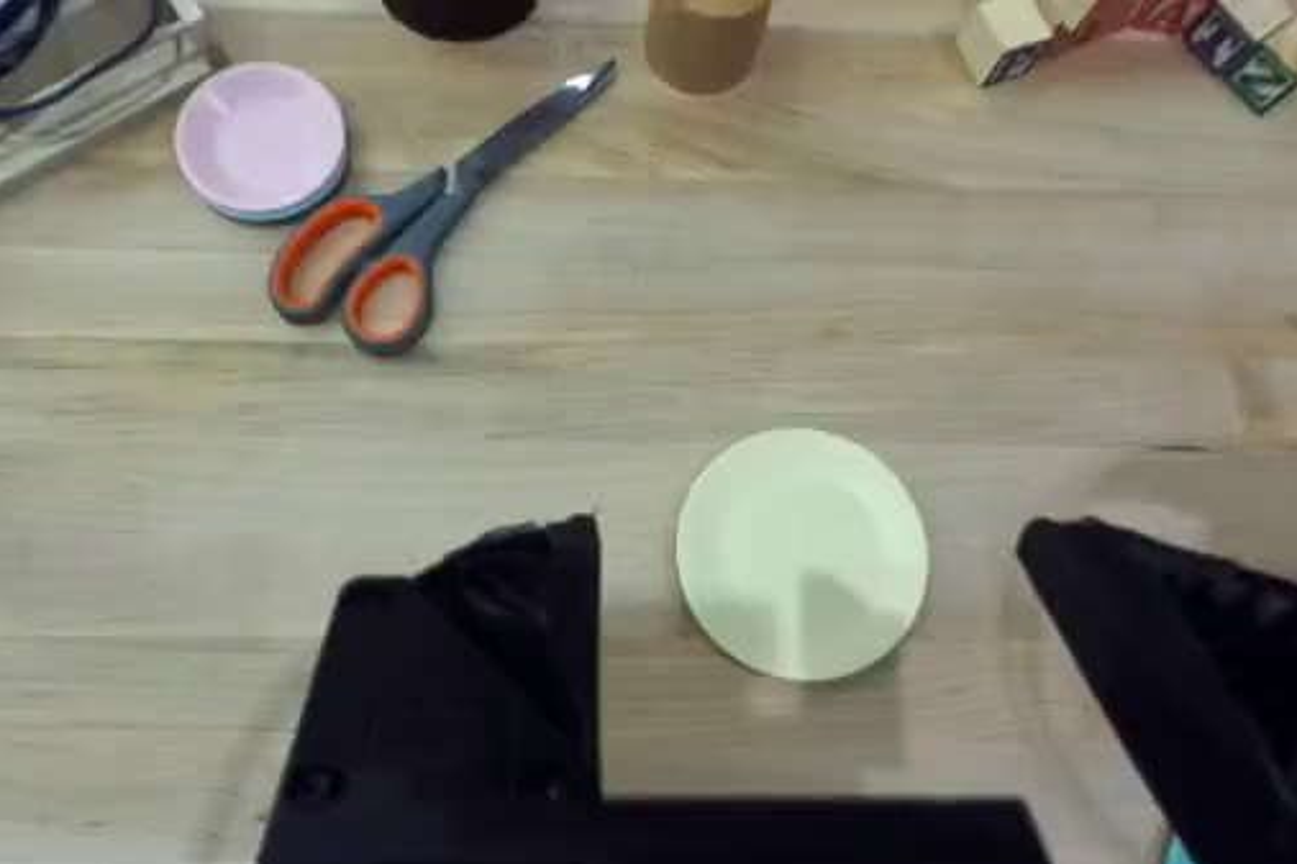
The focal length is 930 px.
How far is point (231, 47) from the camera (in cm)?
47.8
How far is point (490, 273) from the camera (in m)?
0.457
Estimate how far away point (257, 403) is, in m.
0.435
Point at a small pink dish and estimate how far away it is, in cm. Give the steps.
Position in the image: (262, 139)
Edges: (173, 143), (349, 143)
Size in the image = 349 - 173 = 176 px
True size ≈ 8.3 cm
Depth = focal length × true size / size in the image = 930 × 8.3 / 176 = 43.9 cm
